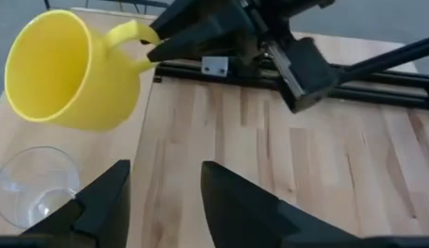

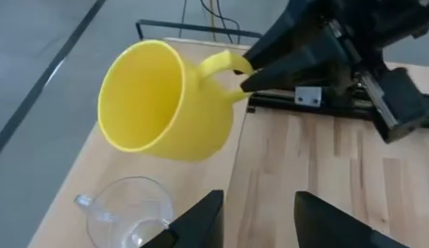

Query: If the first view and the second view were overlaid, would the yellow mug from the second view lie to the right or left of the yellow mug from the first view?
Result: Right
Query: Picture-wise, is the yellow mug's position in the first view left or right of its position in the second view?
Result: Left
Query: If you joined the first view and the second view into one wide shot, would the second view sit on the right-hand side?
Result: No
